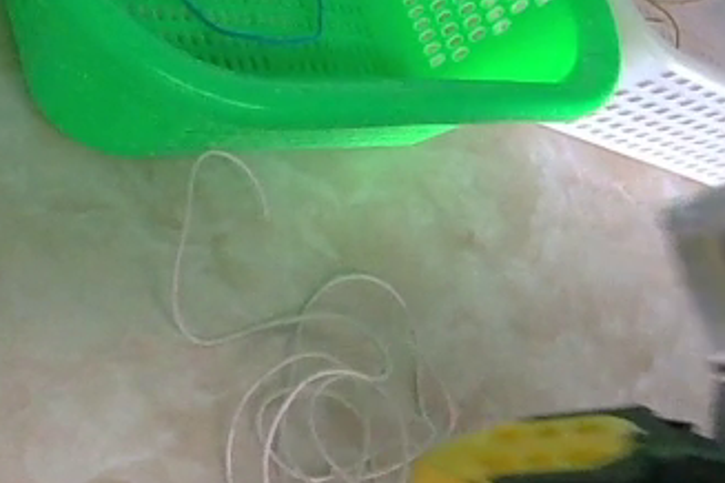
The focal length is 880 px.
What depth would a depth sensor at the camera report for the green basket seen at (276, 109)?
24.0cm
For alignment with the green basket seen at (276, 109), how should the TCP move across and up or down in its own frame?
0.9cm to the left / 2.8cm down
